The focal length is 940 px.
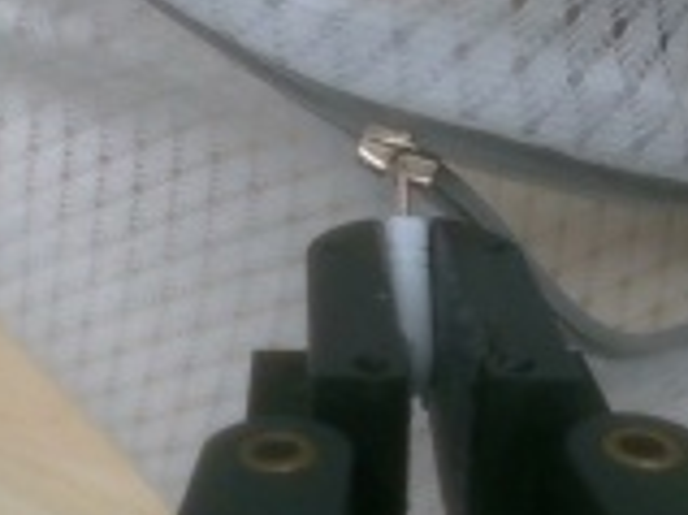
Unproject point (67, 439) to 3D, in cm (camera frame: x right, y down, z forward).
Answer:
(-5.4, 3.6, 18.4)

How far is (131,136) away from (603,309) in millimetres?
77

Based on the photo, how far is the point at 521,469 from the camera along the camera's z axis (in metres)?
0.07

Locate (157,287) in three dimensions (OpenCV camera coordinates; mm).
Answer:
(-32, 5, 160)

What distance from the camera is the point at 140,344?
0.536 feet

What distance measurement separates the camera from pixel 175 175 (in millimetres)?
148

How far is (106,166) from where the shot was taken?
154mm

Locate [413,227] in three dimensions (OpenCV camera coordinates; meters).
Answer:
(0.007, -0.003, 0.103)

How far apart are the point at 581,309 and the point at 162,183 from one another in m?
0.07

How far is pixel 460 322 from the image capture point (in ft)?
0.27

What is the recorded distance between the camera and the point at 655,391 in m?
0.14

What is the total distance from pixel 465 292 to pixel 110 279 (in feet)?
0.30

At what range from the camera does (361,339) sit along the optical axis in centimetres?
8.0

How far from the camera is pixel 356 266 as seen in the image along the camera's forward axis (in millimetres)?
91

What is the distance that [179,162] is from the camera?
14.6cm

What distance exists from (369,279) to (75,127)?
0.08 metres
